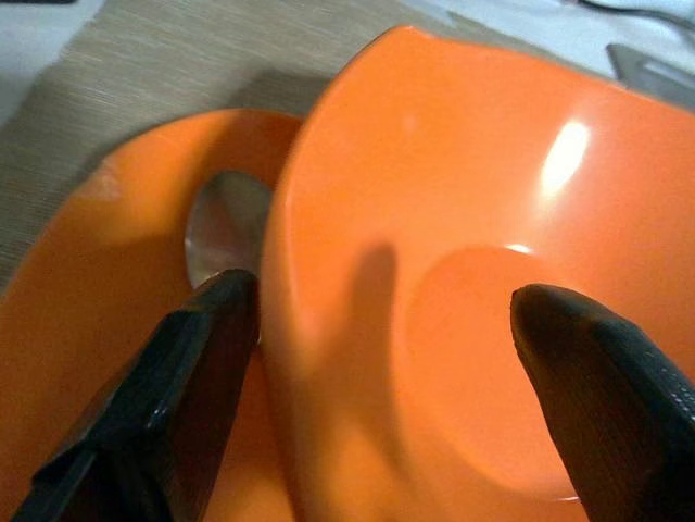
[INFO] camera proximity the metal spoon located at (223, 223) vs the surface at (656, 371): the surface at (656, 371)
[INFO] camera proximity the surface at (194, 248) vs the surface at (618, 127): the surface at (194, 248)
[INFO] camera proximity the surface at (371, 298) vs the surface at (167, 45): the surface at (371, 298)
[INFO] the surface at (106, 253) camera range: 12 centimeters
